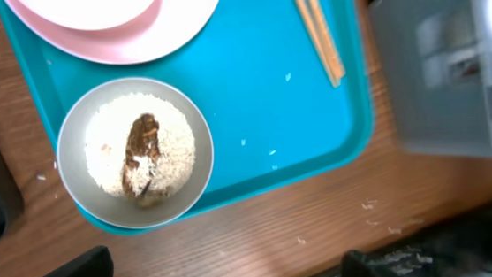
Q: how far away is the plate @ <145, 39> from the camera in this shot
1: 0.506 m
2: 1.036 m
3: 0.247 m
A: 3
Q: Relative to the claw's center line in the wrist camera, how far up or down is the plate @ <145, 39>?
1: up: 0.057 m
2: down: 0.057 m
A: 1
Q: Forward gap along the gripper's axis between gripper tips and the teal tray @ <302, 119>?
1: 0.212 m
2: 0.102 m
A: 1
Q: Camera view: the plate @ <145, 39> left or right of the gripper?
1: right
2: left
A: 2
